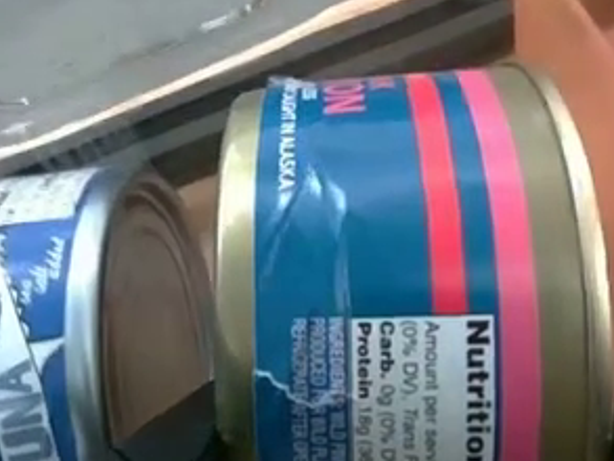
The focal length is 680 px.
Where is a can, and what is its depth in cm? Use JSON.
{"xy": [418, 397], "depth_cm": 7.5}
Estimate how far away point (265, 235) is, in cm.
7.8
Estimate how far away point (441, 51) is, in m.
0.194
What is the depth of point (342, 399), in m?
0.076
